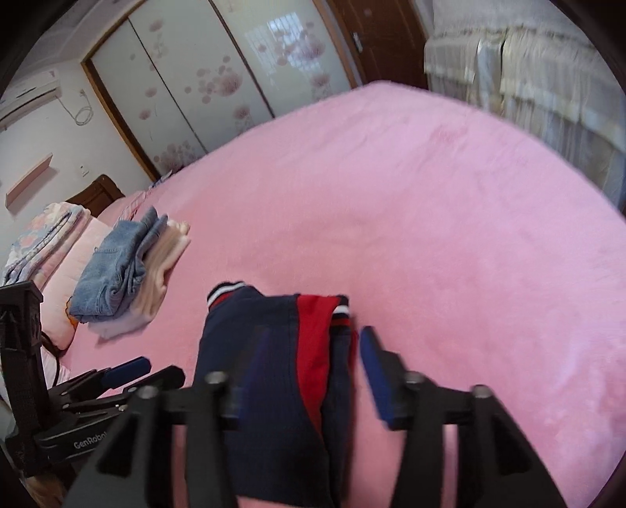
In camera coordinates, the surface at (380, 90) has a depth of 841 mm.
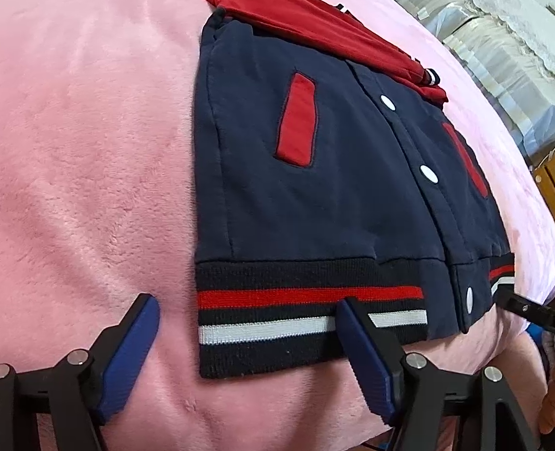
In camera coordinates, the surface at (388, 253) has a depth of 135 mm.
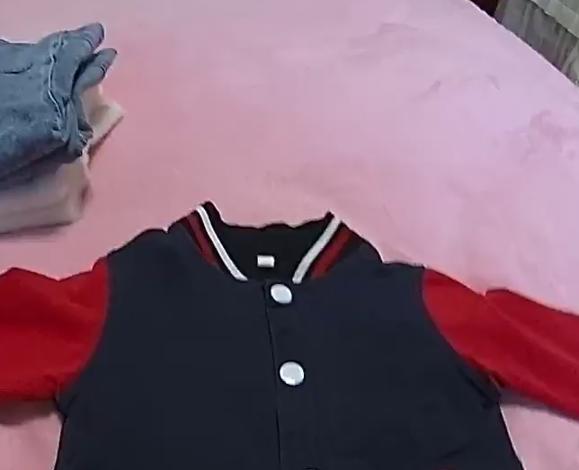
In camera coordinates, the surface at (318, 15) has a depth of 1032 mm.
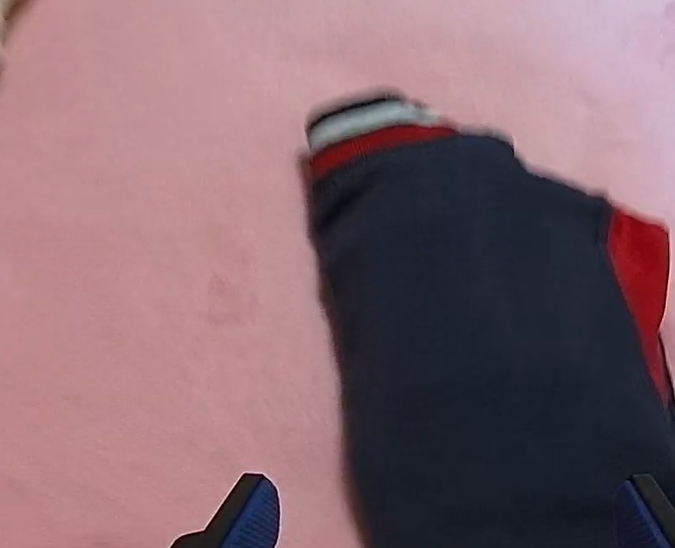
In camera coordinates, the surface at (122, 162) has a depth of 244 mm.
